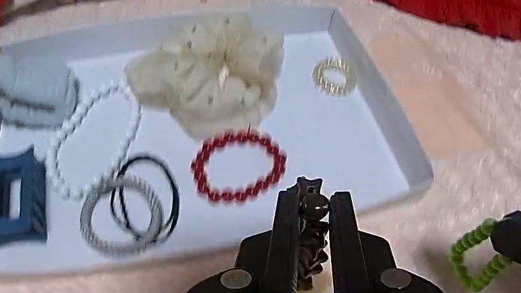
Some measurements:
With pixel columns counted from the left edge, is the centre column minus the pale blue cloth near (24, 93)'s column positive or negative?
a. negative
b. positive
b. positive
Does the shallow white tray near (356, 142) appear somewhere other than left of the photo's centre?
a. no
b. yes
b. yes
